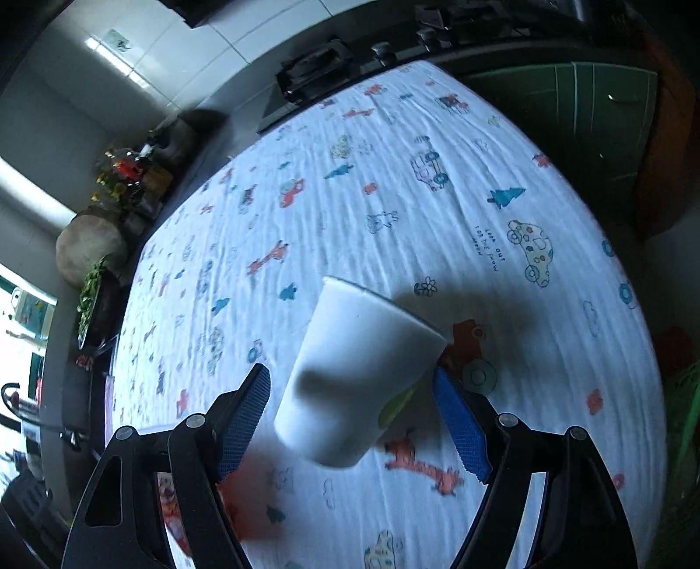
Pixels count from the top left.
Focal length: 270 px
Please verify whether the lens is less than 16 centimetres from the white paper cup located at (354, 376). yes
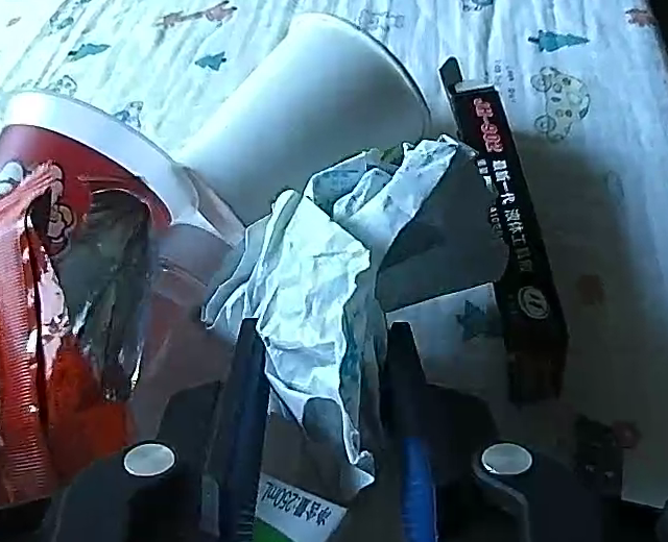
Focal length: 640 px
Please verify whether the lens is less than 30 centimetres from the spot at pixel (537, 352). yes
